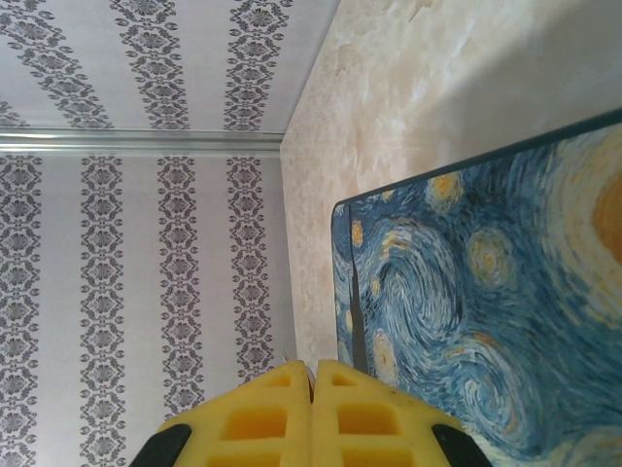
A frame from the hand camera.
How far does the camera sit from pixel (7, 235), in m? ~0.660 m.
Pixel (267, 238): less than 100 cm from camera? Yes.
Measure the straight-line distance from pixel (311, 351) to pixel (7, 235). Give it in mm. ~565 mm.
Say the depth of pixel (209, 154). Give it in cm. ~77.2 cm.
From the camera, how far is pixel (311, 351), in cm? ~58.2 cm.
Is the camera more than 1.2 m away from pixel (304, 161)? No.
